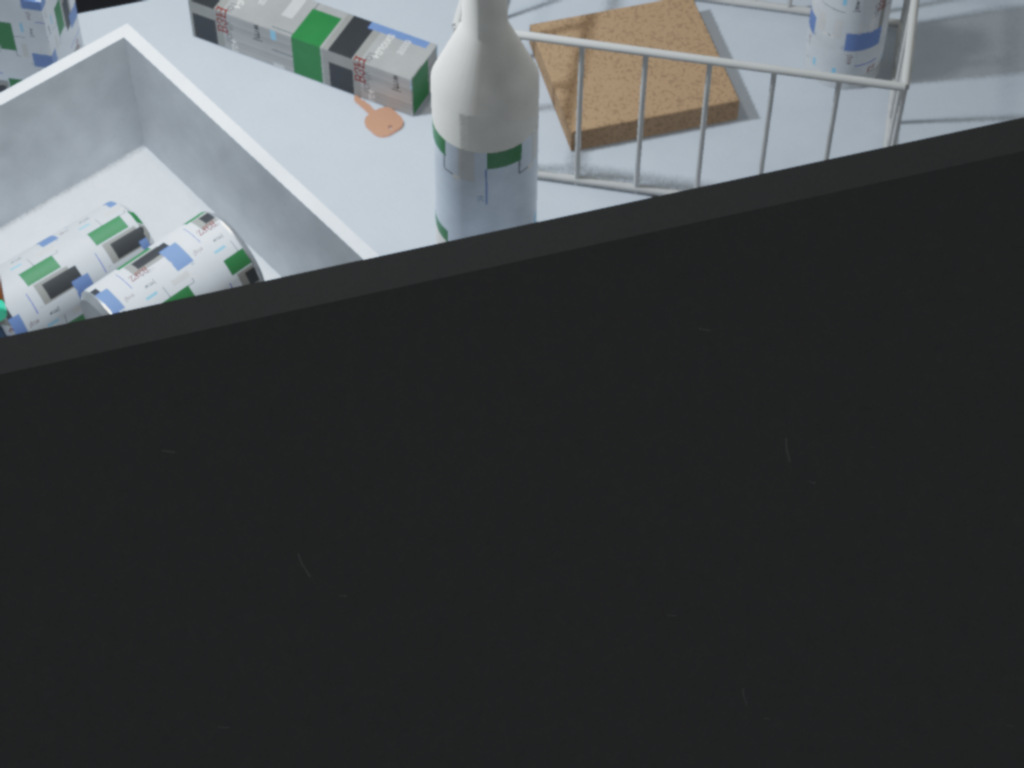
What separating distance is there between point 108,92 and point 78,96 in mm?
28

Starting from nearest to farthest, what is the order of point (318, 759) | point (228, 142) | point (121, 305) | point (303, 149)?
point (318, 759), point (121, 305), point (228, 142), point (303, 149)

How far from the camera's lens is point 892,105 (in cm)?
179.6

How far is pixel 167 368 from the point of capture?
1.001 metres

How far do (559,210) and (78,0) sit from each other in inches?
27.41

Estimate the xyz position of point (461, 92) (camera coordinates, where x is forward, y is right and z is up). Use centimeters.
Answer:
(155.4, -3.5, 20.0)

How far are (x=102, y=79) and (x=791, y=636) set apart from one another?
27.71 inches

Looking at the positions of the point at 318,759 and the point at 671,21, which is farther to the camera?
the point at 671,21

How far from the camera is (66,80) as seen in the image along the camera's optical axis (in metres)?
1.686

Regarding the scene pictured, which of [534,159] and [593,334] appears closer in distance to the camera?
[593,334]

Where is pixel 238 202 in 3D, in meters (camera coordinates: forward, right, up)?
(1.697, -0.205, 0.136)

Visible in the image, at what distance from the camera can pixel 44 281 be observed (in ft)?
5.322

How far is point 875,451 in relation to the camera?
4.021 ft

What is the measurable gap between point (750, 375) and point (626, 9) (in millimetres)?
786

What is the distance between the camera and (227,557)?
112.9 cm

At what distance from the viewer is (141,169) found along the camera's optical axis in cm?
177.6

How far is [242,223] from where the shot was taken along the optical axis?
171.4cm
